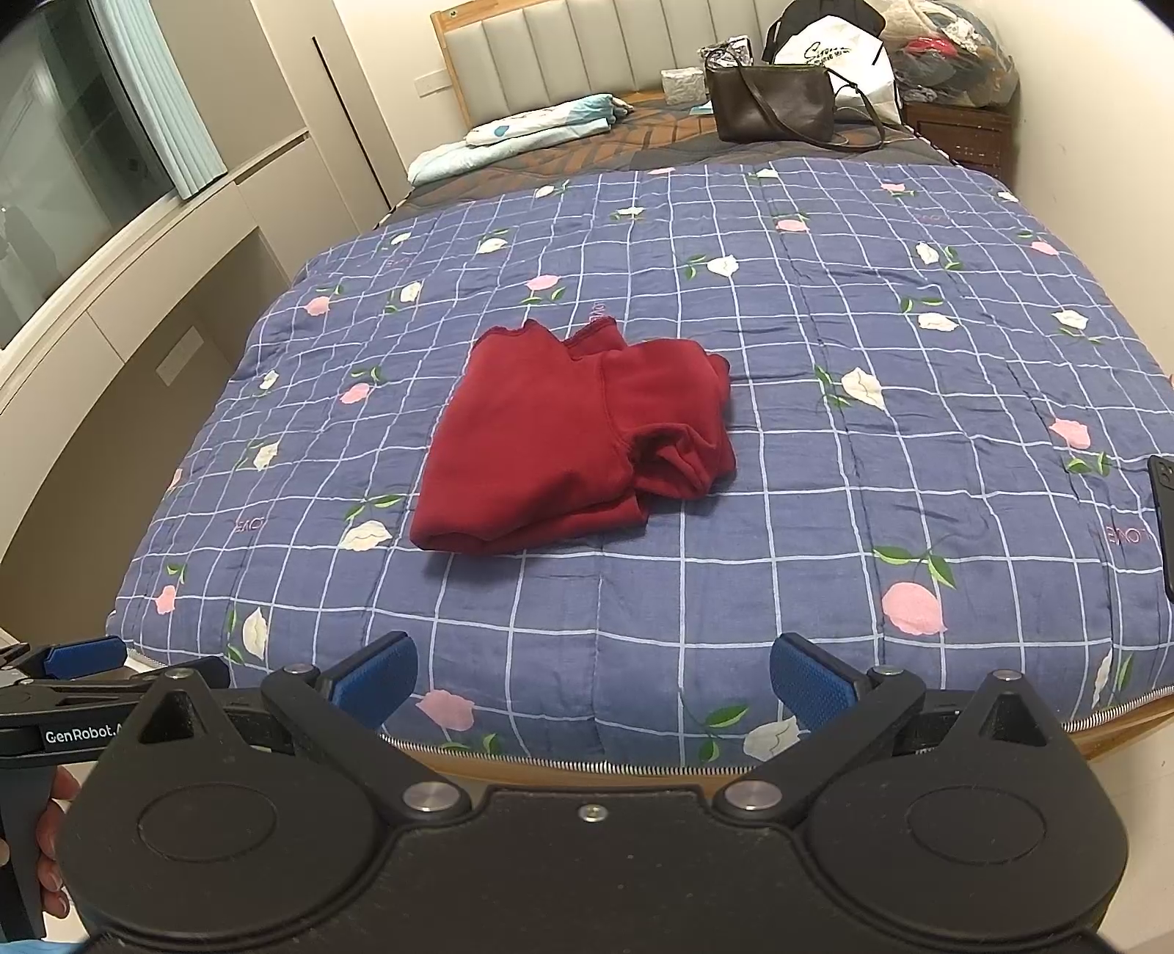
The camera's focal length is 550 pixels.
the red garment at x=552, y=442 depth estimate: 17.7 inches
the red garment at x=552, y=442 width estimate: 10.0 inches
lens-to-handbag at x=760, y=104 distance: 38.1 inches
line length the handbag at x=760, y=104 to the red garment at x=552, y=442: 43.1 inches
